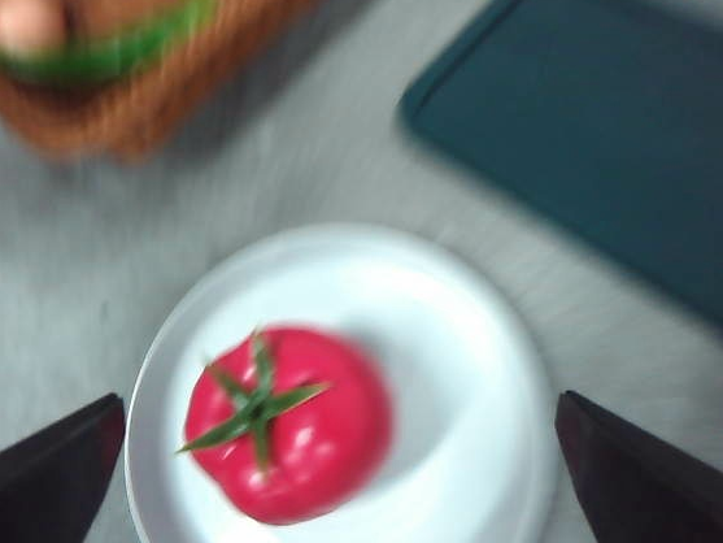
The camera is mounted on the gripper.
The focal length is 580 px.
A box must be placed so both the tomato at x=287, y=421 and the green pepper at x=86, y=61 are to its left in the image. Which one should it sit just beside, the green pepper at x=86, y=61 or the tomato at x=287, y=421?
The tomato

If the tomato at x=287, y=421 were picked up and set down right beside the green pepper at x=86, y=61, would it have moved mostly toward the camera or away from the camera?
Away from the camera

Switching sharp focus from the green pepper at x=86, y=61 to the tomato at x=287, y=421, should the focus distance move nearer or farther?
Nearer

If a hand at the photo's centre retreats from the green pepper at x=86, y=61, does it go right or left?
Right

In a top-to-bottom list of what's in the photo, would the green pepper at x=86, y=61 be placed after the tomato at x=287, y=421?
No

